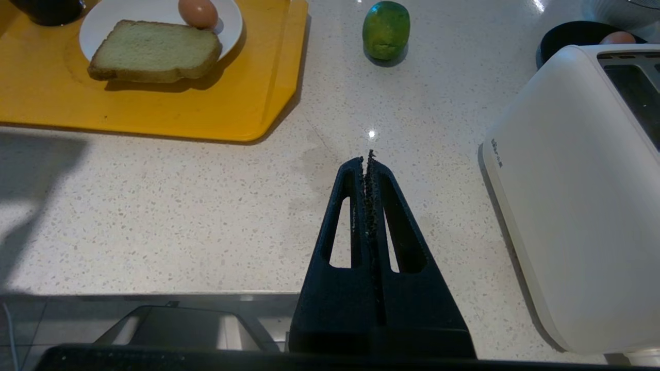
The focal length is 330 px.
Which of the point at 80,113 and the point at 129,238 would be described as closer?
the point at 129,238

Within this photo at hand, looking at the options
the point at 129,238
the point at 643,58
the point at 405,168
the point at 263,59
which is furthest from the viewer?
the point at 263,59

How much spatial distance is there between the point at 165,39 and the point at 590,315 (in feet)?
1.685

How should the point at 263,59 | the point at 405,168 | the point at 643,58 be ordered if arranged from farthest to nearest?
the point at 263,59, the point at 405,168, the point at 643,58

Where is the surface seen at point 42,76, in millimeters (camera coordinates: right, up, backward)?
(-360, 135, -405)

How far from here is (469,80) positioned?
454 millimetres

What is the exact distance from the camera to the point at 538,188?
289 mm

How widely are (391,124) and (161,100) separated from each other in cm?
28.3

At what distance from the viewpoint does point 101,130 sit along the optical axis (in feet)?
1.208

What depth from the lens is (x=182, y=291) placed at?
0.989ft

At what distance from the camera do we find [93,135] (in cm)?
37.3

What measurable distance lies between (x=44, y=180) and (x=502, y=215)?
48.2cm

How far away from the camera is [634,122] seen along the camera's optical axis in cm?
21.3

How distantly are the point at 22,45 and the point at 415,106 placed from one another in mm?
517

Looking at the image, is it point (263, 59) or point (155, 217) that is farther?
point (263, 59)

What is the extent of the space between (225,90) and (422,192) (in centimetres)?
27.1

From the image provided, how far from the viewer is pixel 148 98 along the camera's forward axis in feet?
1.316

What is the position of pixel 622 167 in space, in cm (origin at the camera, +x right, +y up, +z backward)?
(18.8, 1.2, -21.3)

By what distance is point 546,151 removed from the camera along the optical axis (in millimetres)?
277

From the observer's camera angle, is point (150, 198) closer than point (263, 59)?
Yes

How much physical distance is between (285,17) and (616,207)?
460mm

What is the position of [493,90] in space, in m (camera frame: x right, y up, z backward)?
(0.218, 0.130, -0.449)

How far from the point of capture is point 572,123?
0.816 ft
